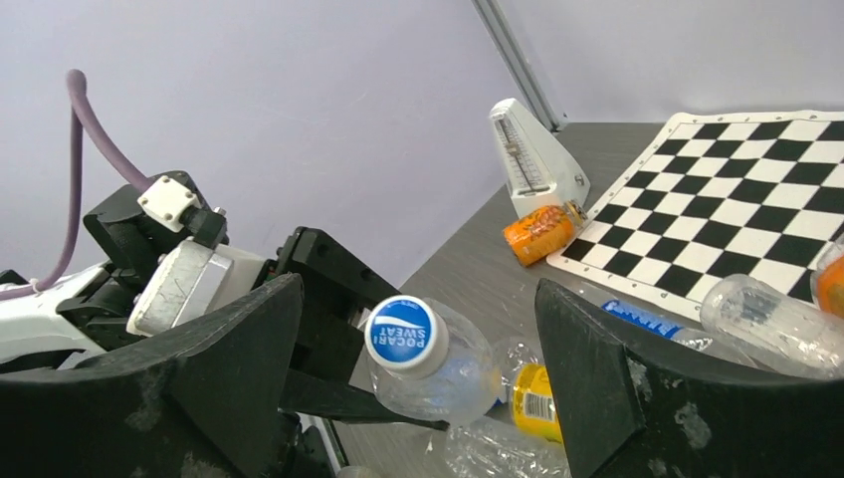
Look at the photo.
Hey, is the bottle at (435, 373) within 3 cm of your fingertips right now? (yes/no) no
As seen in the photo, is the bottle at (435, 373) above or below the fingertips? below
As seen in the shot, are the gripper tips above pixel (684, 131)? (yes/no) no
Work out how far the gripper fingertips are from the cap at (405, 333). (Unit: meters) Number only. 0.023
